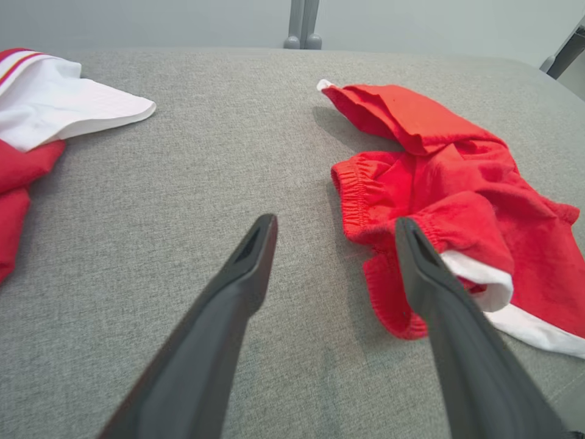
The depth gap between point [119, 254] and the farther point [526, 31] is 59 cm.
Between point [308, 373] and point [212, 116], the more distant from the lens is point [212, 116].
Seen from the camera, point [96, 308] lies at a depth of 18 cm.
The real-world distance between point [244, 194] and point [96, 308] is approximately 11 cm.
